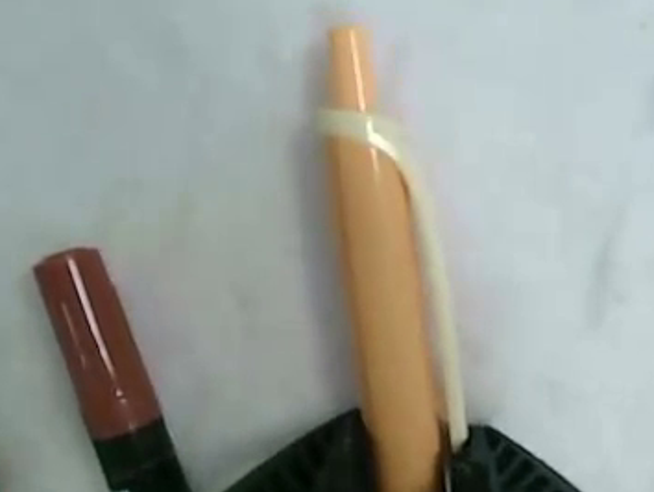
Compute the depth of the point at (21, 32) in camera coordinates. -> 0.124 m.
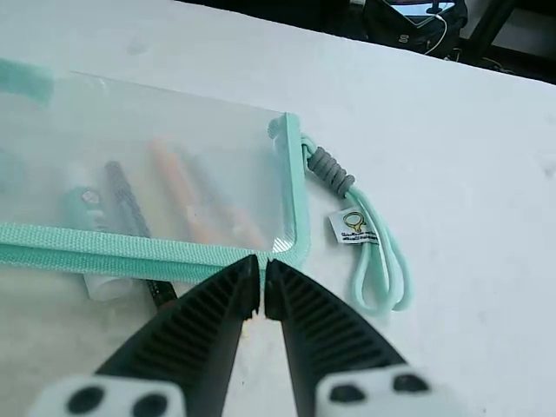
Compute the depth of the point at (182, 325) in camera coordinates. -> 0.101 m.
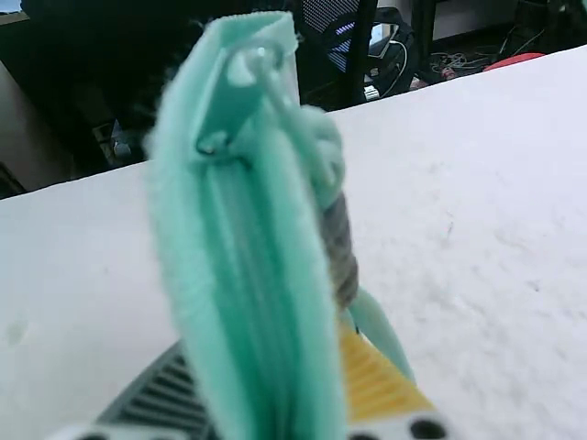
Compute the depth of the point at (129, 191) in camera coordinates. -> 0.431 m.
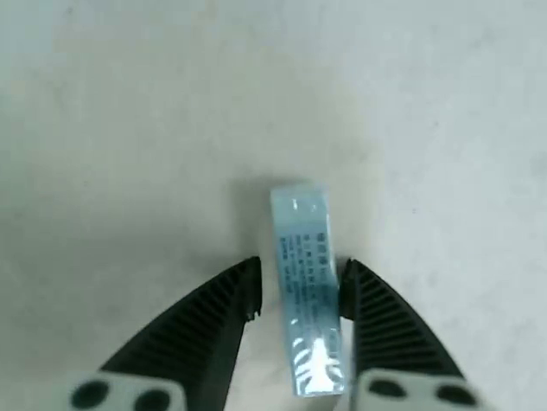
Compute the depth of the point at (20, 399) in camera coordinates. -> 0.138 m.
